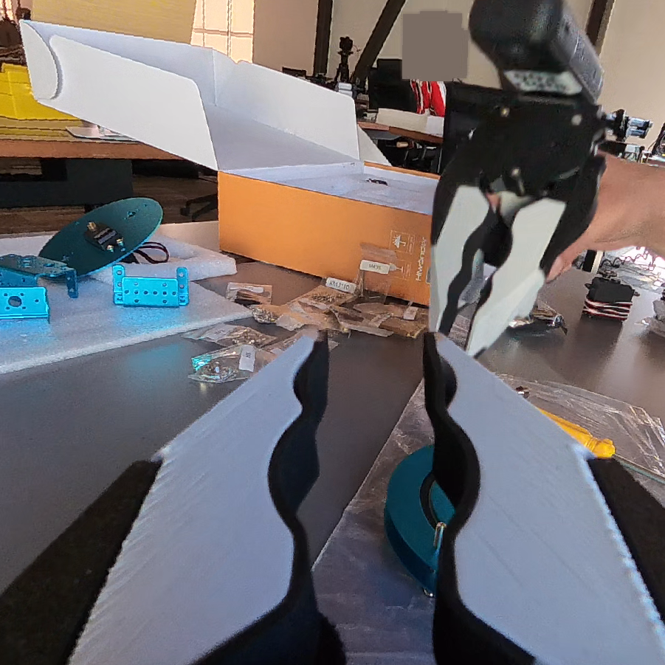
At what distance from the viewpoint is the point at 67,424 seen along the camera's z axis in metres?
0.340

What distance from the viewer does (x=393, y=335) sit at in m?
0.514

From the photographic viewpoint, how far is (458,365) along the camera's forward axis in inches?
4.60

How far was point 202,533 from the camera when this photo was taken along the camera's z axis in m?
0.080

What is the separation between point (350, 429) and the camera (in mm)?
360

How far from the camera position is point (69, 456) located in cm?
31.4

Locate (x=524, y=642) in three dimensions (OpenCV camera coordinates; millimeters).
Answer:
(22, 35, 62)

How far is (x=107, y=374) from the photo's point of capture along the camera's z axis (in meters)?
0.399

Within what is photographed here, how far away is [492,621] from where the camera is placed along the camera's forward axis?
0.065 m

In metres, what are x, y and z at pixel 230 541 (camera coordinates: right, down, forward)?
(-0.013, 0.028, 0.078)

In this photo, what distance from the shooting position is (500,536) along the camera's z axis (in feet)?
0.249
